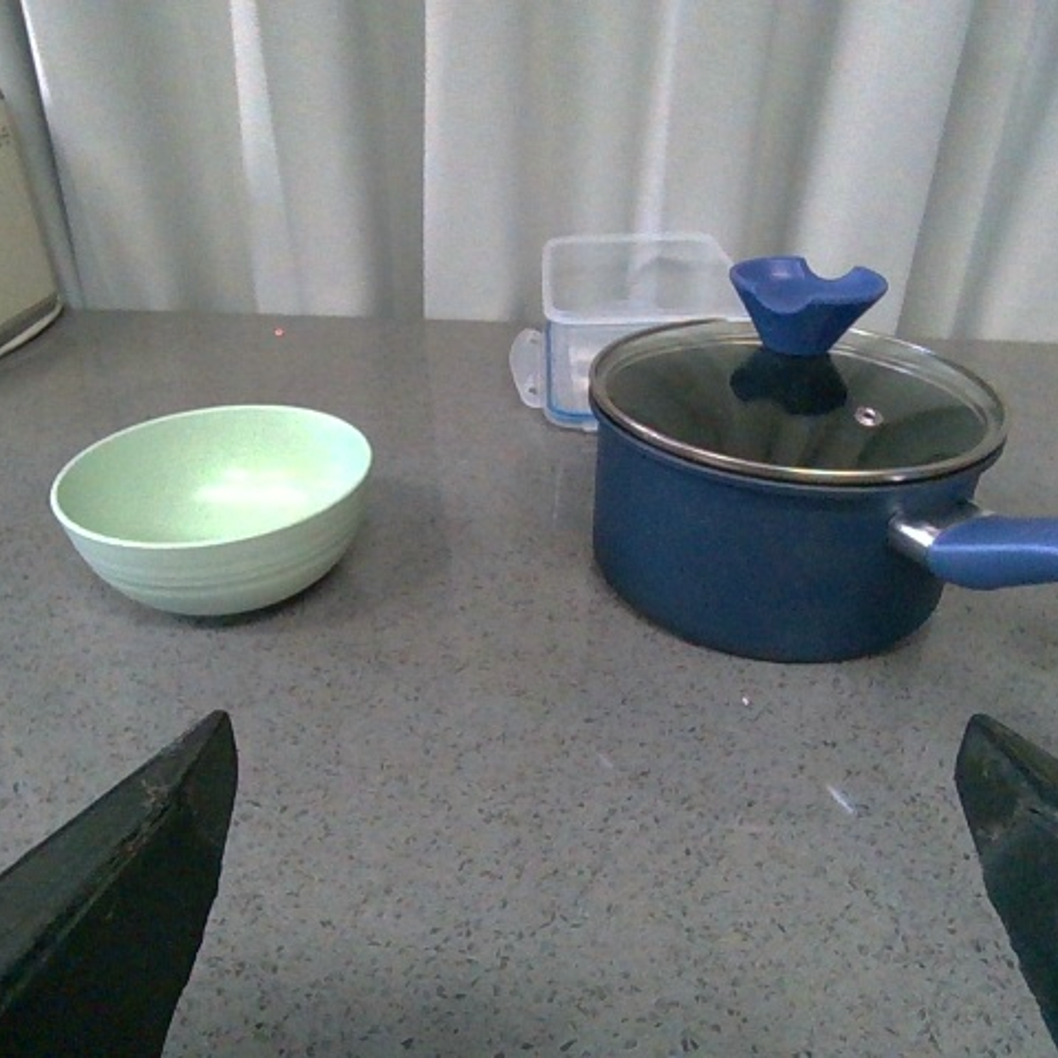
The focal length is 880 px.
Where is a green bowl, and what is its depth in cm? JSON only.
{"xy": [214, 508], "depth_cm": 44.2}
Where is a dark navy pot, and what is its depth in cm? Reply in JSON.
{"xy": [794, 497], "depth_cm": 31.7}
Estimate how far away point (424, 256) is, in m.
0.745
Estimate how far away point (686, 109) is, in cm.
65.1
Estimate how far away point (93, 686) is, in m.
0.349
